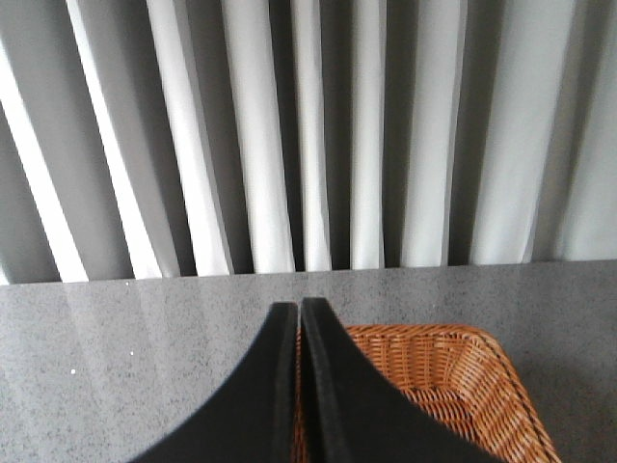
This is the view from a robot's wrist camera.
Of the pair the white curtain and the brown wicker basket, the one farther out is the white curtain.
